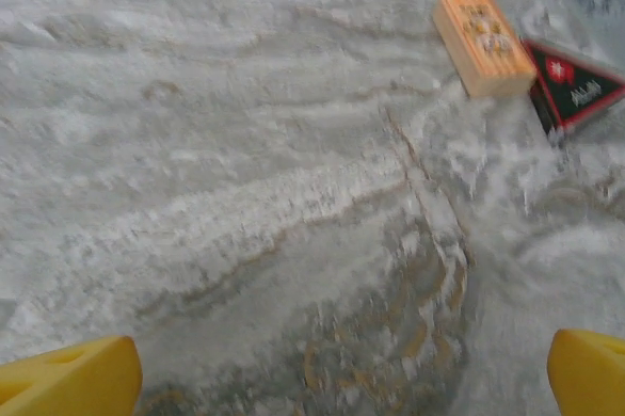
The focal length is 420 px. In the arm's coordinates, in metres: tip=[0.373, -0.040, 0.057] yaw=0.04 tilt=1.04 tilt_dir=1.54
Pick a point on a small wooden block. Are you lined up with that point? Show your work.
Small wooden block: at (494, 65)
Where the gripper would land if lowered vertically: (330, 385)
Error right in the picture ≈ 0.073 m
Error up in the picture ≈ 0.133 m
Picture right, in the arm's axes = (cos(yaw), sin(yaw)) = (cos(0.04), sin(0.04)) = (0.999, 0.040)
Picture up, in the arm's axes = (-sin(yaw), cos(yaw)) = (-0.040, 0.999)
Move = error right × picture right + error up × picture up = 0.073 × (0.999, 0.040) + 0.133 × (-0.040, 0.999) = (0.068, 0.136) m
Target = tip + move = (0.373, -0.040) + (0.068, 0.136) = (0.441, 0.096) m
Length of the move = √(0.068² + 0.136²) = 0.152 m
Lined up (within 0.02 m)? 0.152 ≥ 0.02, so no
